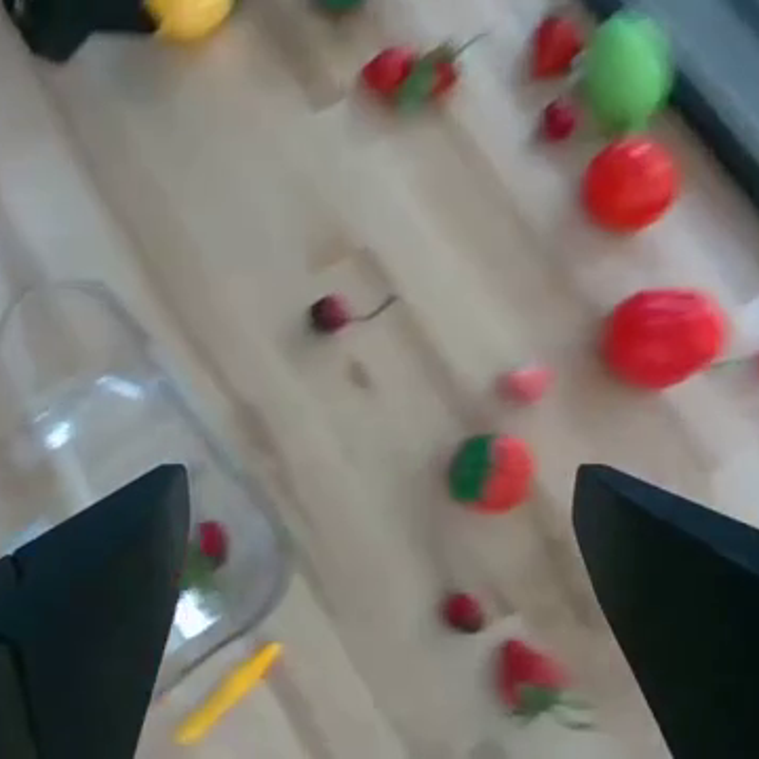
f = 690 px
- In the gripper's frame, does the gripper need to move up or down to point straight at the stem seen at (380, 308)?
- Down
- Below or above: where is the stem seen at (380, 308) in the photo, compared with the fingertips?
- Above
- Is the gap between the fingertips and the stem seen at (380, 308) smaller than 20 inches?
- Yes
